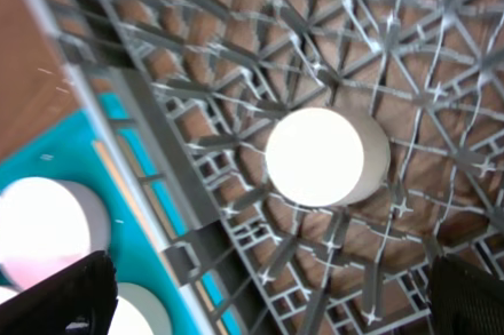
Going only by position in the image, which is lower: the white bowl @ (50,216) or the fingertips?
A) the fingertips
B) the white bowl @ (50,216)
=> A
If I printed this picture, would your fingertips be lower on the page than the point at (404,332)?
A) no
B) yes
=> A
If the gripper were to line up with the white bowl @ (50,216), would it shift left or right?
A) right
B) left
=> B
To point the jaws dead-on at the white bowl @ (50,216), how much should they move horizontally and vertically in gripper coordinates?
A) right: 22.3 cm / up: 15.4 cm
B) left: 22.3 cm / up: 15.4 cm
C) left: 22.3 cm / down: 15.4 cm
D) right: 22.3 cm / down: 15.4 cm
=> C
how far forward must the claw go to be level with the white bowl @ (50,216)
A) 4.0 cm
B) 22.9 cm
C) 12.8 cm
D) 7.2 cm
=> B
